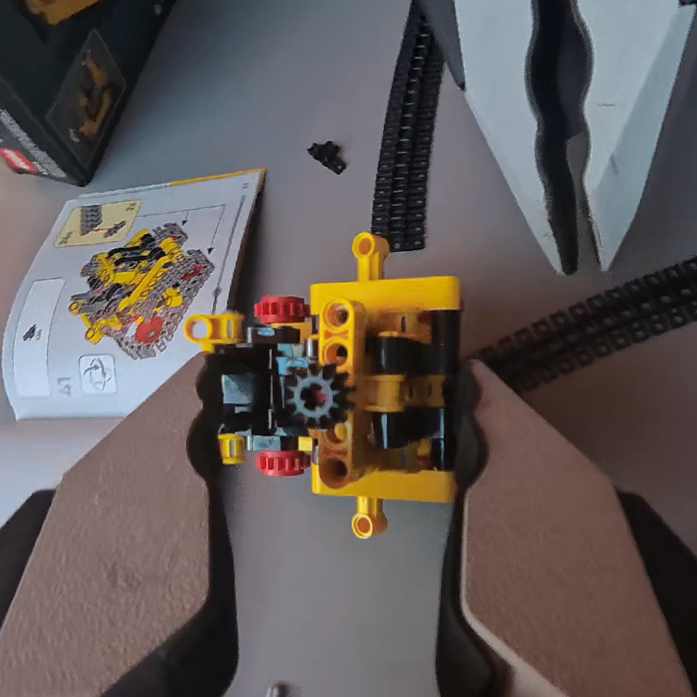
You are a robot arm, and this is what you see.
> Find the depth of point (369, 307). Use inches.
6.0 in
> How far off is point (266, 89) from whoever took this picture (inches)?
11.8 in
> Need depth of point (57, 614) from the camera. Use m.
0.068 m
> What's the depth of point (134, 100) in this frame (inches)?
12.7 in
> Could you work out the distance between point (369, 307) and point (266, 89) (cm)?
18.9 cm
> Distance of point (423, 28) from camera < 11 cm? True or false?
False
